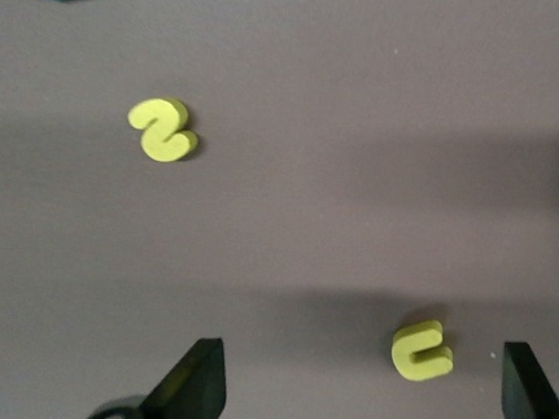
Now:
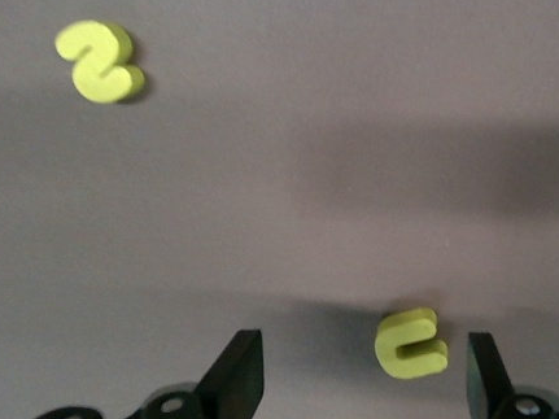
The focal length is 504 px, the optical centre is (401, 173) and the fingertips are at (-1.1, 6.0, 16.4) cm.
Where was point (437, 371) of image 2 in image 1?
[444, 373]
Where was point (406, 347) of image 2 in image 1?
[417, 353]
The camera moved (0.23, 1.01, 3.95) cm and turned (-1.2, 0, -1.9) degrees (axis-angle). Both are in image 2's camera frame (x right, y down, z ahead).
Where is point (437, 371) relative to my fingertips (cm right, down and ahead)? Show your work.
Match in image 1: (444, 373)
Lens distortion: small
With the camera's turn undone = (444, 373) rotated by (1.2, 0, 1.9) degrees = (437, 362)
Disparity in y = 362 - 371 = -9 px, too small to triangulate
Depth ≈ 19.0 cm
Right of the camera = (x - centre x) * depth / focal length = (437 - 401) * 19.0 / 504 = 1.4 cm
Down from the camera = (y - centre y) * depth / focal length = (371 - 173) * 19.0 / 504 = 7.5 cm
From the fingertips = (right, down, depth) - fingertips = (1.4, 7.5, 19.0) - (-1.1, 6.0, 16.4) = (2.5, 1.5, 2.6) cm
Between the fingers? no
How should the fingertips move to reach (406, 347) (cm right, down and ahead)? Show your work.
Match in image 1: (417, 353)
Lens distortion: small
With the camera's turn undone = (417, 353) rotated by (1.2, 0, 1.9) degrees = (411, 342)
Disparity in x = 411 - 406 = 5 px, too small to triangulate
Depth ≈ 18.4 cm
Right of the camera = (x - centre x) * depth / focal length = (406 - 401) * 18.4 / 504 = 0.2 cm
Down from the camera = (y - centre y) * depth / focal length = (347 - 173) * 18.4 / 504 = 6.4 cm
From the fingertips = (right, down, depth) - fingertips = (0.2, 6.4, 18.4) - (-1.1, 6.0, 16.4) = (1.3, 0.4, 2.0) cm
Between the fingers? no
